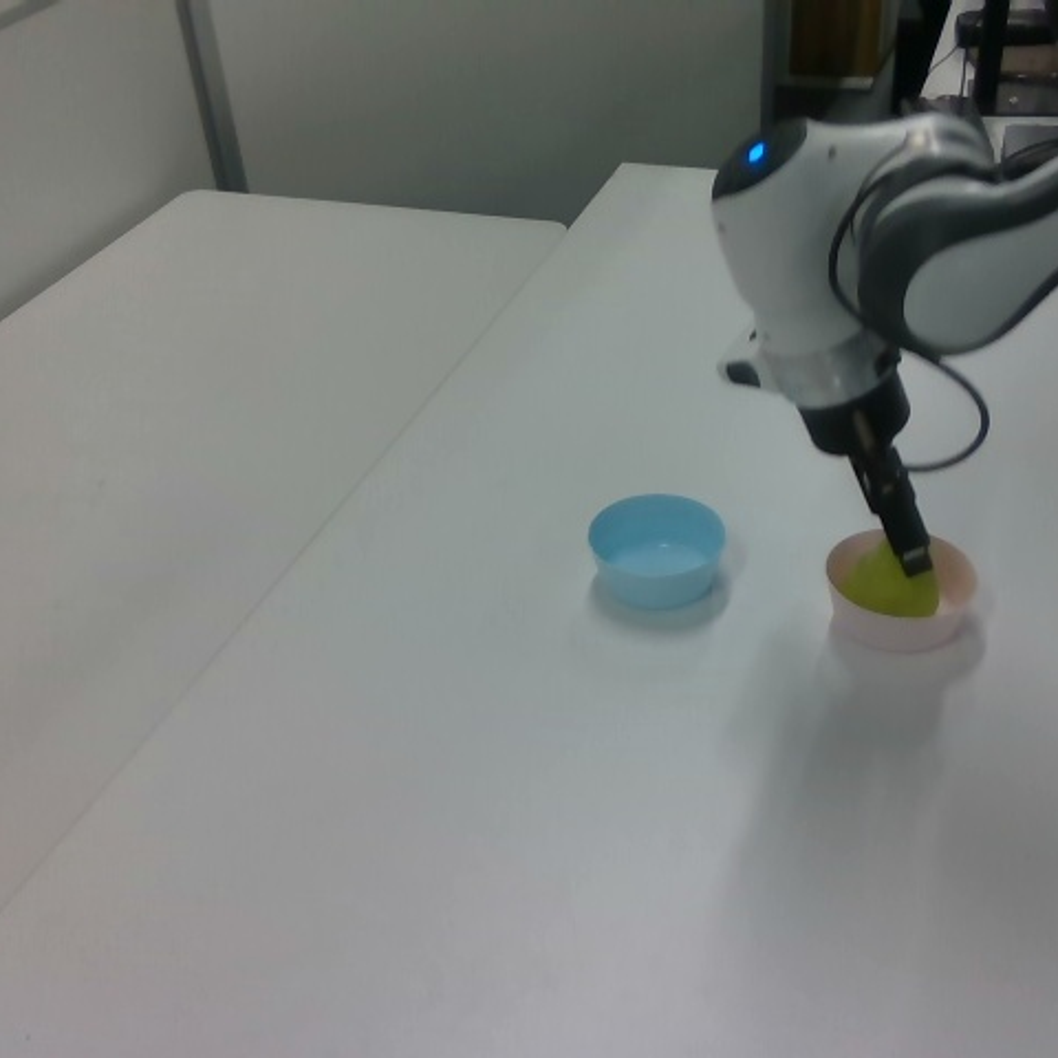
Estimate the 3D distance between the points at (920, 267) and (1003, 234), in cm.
4.8
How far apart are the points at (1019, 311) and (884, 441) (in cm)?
18.2
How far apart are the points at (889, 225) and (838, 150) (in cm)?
8.2
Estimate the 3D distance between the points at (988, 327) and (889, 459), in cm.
18.9
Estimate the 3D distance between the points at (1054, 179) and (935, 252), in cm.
7.4
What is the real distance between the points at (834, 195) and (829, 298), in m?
0.067
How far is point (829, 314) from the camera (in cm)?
87.9
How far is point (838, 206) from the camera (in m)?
0.847
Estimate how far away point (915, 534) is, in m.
0.961
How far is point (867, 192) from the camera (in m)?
0.830
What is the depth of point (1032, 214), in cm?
74.8
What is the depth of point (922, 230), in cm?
75.9
